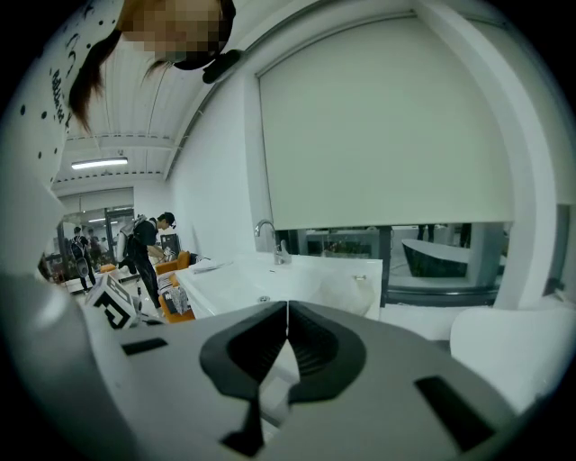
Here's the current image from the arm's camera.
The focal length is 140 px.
**Question:** Could you estimate how far the sink seen at (262, 284) is from the camera? Give it in metres. Return JSON.
**Answer:** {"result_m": 0.741}

**Question:** How far back from the lens is pixel (329, 264)? Give it in metres. Return JSON.
**Answer:** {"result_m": 0.607}

**Question:** Tell me how far it is between the sink seen at (262, 284) and pixel (265, 266). Give it in metres. Return JSON.
**Answer:** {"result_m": 0.101}

**Question:** Guess how far pixel (201, 140) is from the lens. Give it in metres. Return JSON.
**Answer:** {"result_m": 1.323}

